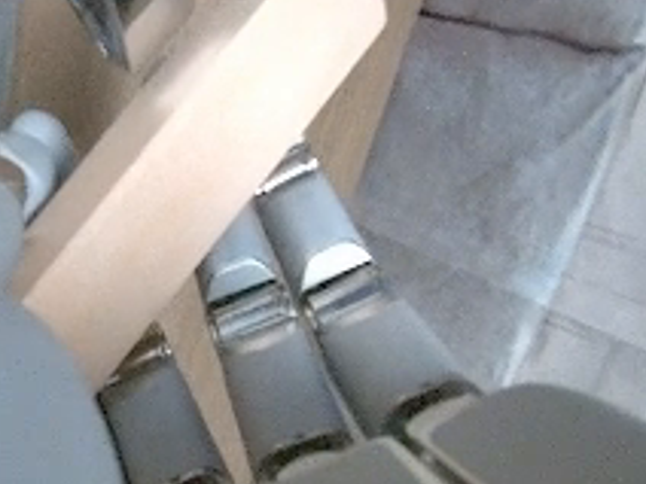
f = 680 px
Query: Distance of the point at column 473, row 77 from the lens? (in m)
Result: around 0.403 m
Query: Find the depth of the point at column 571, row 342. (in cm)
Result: around 39.4 cm
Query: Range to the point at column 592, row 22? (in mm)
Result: around 368 mm
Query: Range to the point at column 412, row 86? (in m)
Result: around 0.423 m
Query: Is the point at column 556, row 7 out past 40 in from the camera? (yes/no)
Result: no
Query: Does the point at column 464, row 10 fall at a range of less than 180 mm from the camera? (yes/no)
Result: no
